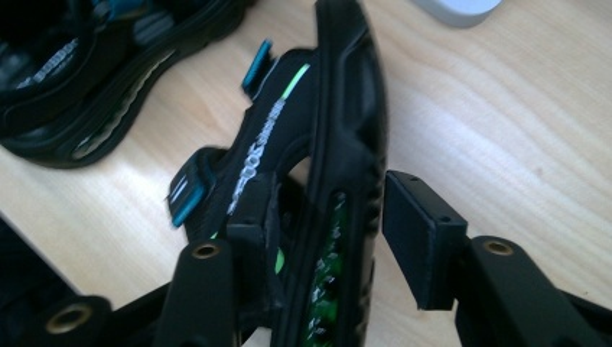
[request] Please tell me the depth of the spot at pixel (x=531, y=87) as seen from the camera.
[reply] 17.9 cm
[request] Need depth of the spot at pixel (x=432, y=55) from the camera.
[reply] 18.3 cm
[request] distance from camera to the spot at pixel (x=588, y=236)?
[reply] 16.8 cm
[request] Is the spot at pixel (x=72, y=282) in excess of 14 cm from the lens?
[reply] yep
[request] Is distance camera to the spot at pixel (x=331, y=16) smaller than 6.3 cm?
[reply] nope
